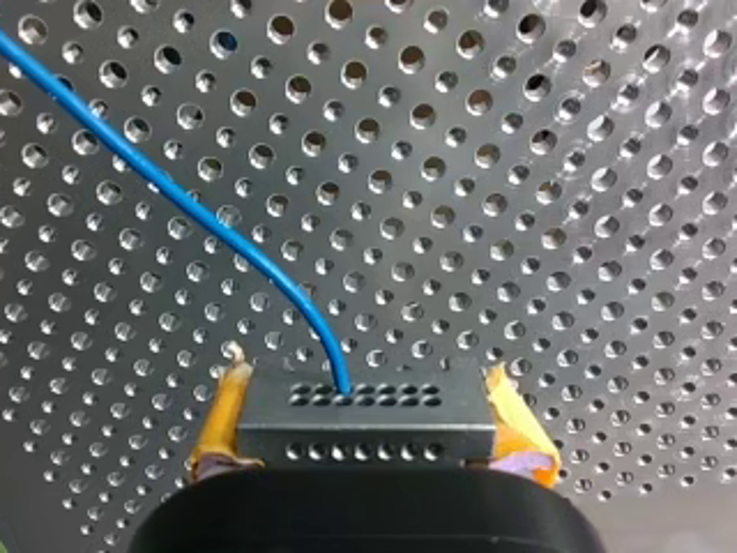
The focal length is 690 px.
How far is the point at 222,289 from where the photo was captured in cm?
28.3

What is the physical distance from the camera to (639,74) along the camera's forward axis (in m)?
0.244

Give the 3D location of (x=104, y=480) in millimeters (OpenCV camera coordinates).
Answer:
(-130, 100, 337)

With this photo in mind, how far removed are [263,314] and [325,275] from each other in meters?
0.033

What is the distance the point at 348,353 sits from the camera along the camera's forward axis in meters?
0.301

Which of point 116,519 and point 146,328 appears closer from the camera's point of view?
point 146,328

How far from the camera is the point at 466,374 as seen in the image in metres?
0.123

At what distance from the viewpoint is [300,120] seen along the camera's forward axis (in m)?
0.248

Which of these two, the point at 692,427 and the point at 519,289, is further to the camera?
the point at 692,427

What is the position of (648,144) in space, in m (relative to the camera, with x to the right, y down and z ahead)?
(0.101, -0.048, 0.256)

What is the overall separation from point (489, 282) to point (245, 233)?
10.0 centimetres

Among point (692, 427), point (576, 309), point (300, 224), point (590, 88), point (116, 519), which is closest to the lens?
point (590, 88)

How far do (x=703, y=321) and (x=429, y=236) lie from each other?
0.407ft

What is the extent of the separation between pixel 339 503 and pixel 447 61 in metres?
0.191

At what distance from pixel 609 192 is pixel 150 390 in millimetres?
211

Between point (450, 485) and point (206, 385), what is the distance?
24.3 cm

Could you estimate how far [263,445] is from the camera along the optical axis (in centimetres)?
11.0

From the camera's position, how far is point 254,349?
0.299 meters

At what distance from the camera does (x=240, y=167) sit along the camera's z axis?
25.7 cm

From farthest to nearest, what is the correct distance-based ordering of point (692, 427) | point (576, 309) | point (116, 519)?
point (116, 519)
point (692, 427)
point (576, 309)

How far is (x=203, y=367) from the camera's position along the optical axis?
0.303 m

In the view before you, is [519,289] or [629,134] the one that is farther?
[519,289]

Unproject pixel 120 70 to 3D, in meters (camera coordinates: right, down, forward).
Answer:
(-0.087, -0.073, 0.245)
